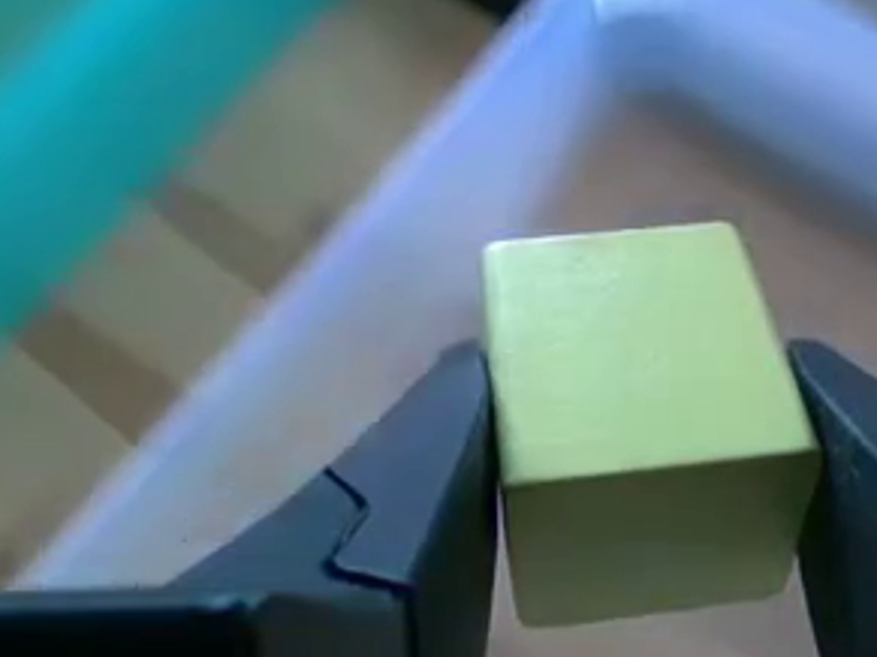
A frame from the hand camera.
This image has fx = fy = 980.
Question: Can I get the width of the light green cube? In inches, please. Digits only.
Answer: 1.1

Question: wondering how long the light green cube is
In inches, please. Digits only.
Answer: 1.6

